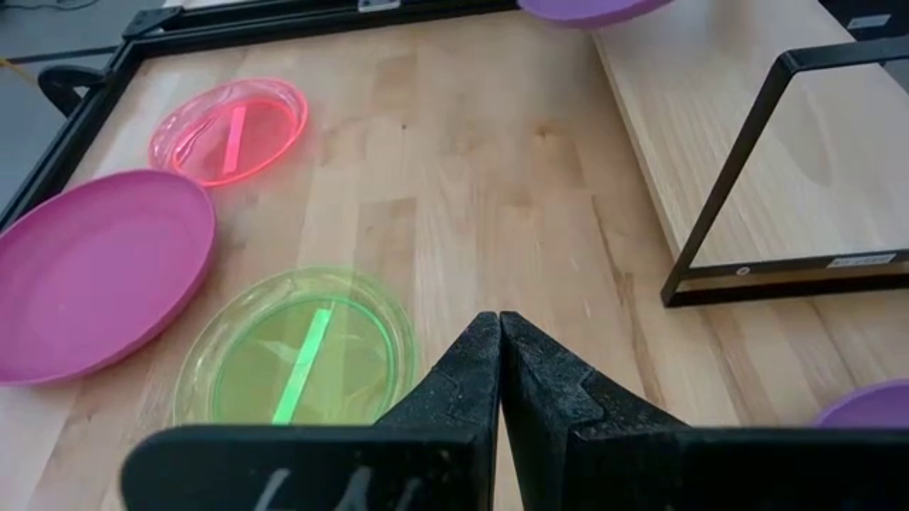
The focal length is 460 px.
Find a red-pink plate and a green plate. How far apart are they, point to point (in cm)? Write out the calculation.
Red-pink plate: pixel (105, 254), depth ≈ 37.8 cm
Green plate: pixel (301, 359), depth ≈ 30.9 cm
Offset across the image ≈ 20.1 cm
Depth offset = 37.8 − 30.9 = 6.9 cm
Straight-line distance = √(offset across the image² + depth offset²) = √(20.1² + 6.9²) = 21.3 cm
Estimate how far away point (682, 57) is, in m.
0.381
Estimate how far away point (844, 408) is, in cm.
23.2
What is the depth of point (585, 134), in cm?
40.6
